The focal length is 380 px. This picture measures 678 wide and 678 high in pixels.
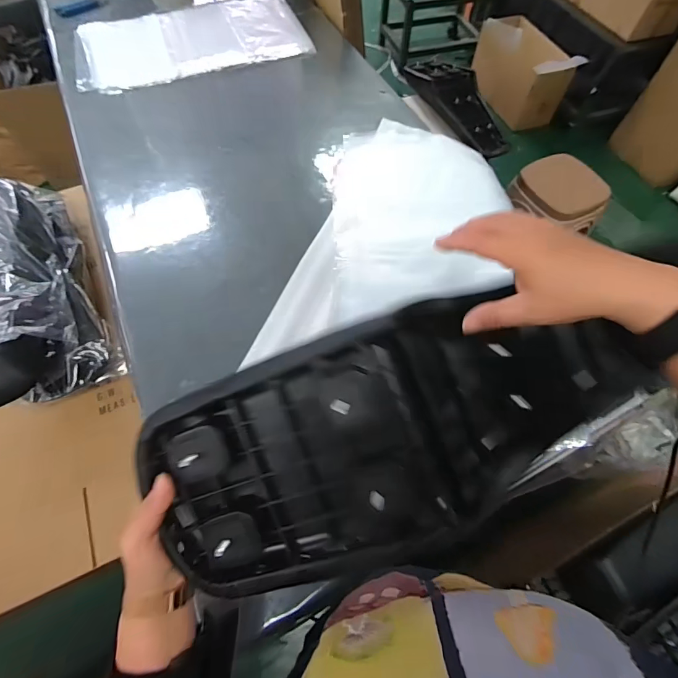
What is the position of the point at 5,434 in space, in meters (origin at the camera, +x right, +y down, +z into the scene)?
(-0.749, 0.211, 0.901)

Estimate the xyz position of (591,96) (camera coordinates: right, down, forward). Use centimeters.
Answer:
(127.5, -123.0, 183.6)

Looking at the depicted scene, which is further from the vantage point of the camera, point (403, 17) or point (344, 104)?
point (403, 17)

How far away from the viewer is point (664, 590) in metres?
0.831

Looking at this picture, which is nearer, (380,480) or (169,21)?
(380,480)

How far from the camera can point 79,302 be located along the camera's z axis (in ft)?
2.802

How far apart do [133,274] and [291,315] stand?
1.016 ft

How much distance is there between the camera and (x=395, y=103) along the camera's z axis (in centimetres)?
97.9

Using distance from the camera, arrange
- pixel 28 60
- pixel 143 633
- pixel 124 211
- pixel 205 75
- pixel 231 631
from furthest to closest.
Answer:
1. pixel 28 60
2. pixel 205 75
3. pixel 124 211
4. pixel 231 631
5. pixel 143 633

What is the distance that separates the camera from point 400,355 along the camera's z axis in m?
0.342

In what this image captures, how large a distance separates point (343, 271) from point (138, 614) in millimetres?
555

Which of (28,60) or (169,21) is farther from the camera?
(28,60)

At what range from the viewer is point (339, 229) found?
76.5cm

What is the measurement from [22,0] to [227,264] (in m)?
1.858

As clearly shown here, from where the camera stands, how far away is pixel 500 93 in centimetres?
211.7

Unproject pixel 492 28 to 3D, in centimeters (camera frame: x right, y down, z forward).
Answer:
(85.9, -173.0, 202.2)

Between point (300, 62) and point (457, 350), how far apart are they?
3.563ft

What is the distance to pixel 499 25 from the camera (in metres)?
1.972

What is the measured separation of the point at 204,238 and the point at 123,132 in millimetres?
393

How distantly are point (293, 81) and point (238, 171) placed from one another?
1.204 feet

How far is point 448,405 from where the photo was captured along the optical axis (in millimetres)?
357

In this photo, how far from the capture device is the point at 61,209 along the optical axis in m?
1.013

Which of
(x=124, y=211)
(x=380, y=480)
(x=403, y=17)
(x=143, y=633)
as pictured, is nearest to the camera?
(x=380, y=480)
